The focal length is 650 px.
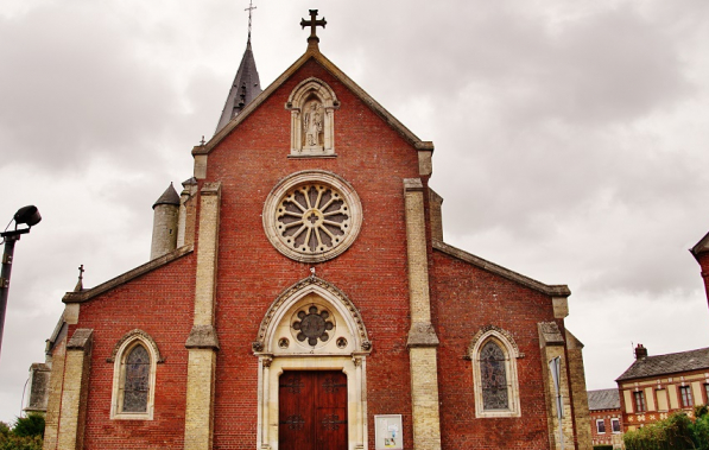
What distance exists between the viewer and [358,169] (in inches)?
783

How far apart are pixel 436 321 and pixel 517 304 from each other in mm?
2396

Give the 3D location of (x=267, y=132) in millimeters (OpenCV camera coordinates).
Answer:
(-2722, -2907, 20235)

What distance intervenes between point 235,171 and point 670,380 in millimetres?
41908

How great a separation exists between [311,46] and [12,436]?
591 inches

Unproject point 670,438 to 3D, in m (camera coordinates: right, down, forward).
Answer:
(13.36, 9.05, 28.10)

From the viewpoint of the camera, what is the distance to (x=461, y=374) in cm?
1808

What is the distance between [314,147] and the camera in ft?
66.3

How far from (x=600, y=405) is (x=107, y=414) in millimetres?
60934

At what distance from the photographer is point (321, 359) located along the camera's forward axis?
18.2m

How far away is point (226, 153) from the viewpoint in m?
20.0

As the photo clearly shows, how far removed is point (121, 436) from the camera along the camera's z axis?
17.3 m

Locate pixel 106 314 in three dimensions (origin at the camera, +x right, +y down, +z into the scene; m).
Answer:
(-7.11, 2.55, 18.33)

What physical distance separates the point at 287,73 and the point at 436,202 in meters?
6.59

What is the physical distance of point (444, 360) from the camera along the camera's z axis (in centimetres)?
1815

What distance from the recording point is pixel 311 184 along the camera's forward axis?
19.9 meters

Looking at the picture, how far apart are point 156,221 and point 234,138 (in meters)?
12.9

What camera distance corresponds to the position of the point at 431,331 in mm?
17788
